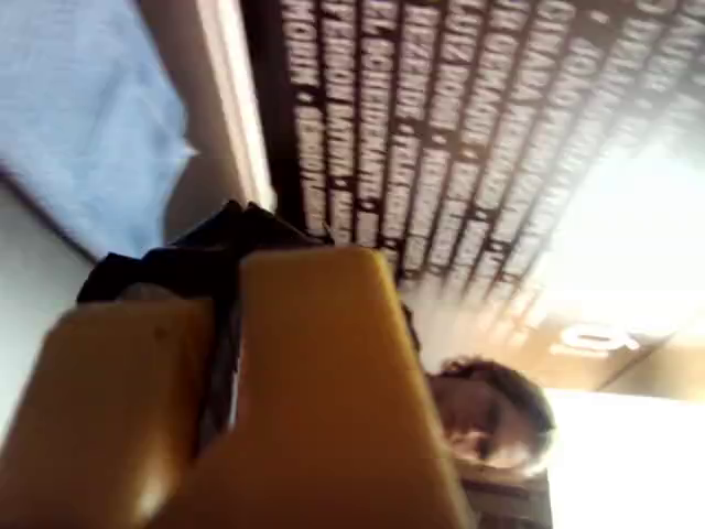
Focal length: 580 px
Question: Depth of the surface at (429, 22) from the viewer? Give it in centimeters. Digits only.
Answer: 60.8

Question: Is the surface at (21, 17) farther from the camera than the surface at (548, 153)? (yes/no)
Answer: No.

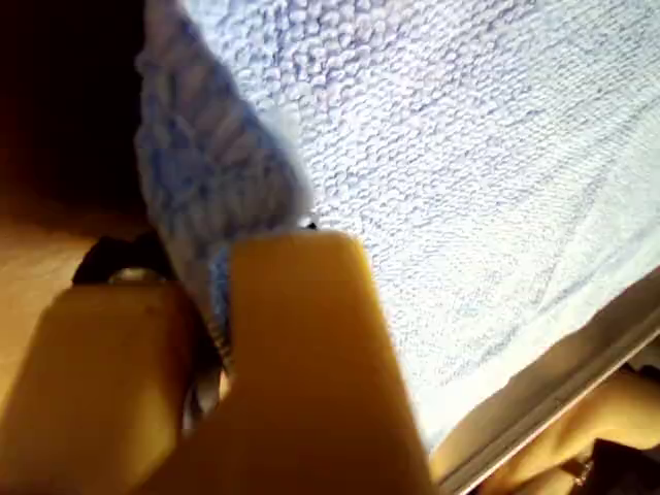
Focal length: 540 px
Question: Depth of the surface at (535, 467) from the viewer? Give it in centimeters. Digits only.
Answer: 78.5

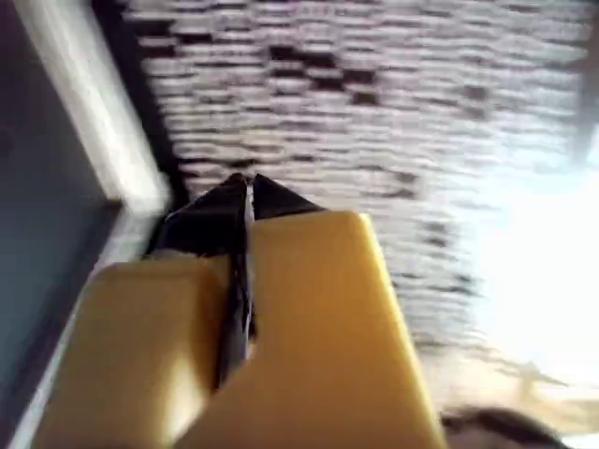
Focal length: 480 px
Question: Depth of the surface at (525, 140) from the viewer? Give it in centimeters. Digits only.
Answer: 59.6

